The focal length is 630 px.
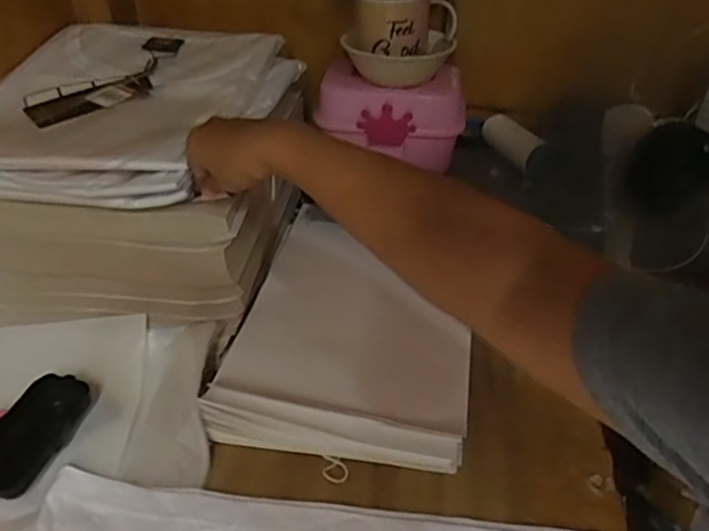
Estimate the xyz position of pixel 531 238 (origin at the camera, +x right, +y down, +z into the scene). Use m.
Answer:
(0.092, -0.014, 0.326)

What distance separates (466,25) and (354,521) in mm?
659

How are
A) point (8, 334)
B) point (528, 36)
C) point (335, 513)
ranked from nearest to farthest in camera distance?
point (335, 513) < point (8, 334) < point (528, 36)

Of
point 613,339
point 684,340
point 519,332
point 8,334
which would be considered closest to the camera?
point 684,340

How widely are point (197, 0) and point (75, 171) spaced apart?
1.389ft

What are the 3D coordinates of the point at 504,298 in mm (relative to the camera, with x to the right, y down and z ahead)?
(79, 18, 334)

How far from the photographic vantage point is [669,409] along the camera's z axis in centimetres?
25.1

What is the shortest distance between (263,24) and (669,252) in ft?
1.95

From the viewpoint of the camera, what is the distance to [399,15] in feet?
2.21

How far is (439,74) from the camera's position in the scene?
0.76m

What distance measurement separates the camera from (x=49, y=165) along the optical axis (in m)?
0.51

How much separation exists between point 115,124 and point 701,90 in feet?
2.84

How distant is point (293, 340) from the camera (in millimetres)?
601

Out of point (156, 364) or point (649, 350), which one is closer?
point (649, 350)

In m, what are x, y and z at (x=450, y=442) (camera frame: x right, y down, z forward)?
(0.077, 0.141, 0.501)

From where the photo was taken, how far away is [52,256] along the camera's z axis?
22.37 inches

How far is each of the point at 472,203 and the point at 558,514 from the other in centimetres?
28.5

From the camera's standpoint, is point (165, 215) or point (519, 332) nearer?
point (519, 332)

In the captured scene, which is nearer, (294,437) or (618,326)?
(618,326)

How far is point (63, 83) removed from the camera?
638 millimetres

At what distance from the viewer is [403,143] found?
2.426ft

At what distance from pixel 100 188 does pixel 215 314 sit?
15.3 cm

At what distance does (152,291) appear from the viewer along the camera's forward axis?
58.1 centimetres
